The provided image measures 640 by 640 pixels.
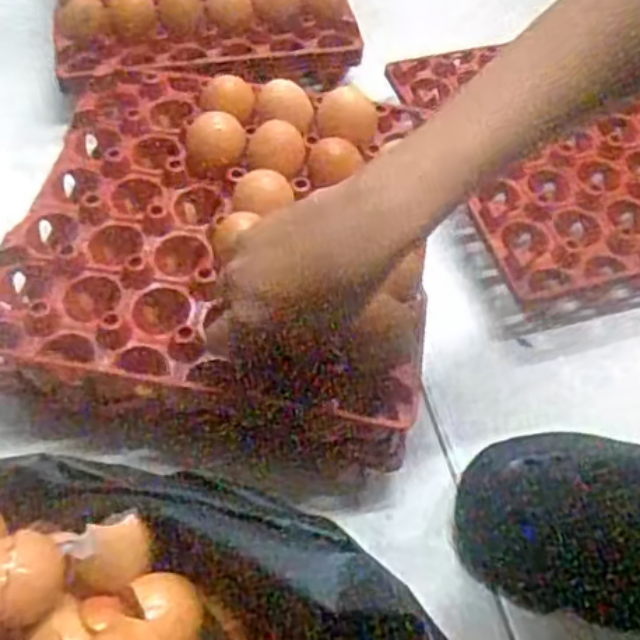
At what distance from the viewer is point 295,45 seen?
0.737m

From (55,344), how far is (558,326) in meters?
0.380

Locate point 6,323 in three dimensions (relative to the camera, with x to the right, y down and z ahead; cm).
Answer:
(-20.1, 0.2, 51.5)

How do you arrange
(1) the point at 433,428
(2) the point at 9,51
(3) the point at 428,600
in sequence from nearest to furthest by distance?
(3) the point at 428,600, (1) the point at 433,428, (2) the point at 9,51

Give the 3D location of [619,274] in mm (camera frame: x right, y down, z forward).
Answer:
(228, -37, 631)

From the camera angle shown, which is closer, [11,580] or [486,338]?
[11,580]

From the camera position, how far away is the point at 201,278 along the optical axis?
0.528m

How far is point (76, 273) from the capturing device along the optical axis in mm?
535

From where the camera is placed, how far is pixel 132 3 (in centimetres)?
71.4

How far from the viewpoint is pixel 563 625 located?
0.515 meters

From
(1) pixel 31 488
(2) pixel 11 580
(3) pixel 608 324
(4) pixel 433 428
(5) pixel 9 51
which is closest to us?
(2) pixel 11 580

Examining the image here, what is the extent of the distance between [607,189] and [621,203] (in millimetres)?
16

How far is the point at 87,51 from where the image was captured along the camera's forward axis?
68.9 centimetres

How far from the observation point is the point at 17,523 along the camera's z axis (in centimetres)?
43.3

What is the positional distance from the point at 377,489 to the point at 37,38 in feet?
2.054

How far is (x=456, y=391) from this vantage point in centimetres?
61.3

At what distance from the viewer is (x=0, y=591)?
0.388 meters

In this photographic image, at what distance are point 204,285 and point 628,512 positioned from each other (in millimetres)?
282

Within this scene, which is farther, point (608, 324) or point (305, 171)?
point (608, 324)

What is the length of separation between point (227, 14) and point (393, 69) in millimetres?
172

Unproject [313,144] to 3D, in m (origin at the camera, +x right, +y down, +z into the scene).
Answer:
(-0.005, -0.129, 0.585)

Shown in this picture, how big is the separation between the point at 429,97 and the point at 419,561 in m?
0.398

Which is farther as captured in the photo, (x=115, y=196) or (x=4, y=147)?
(x=4, y=147)
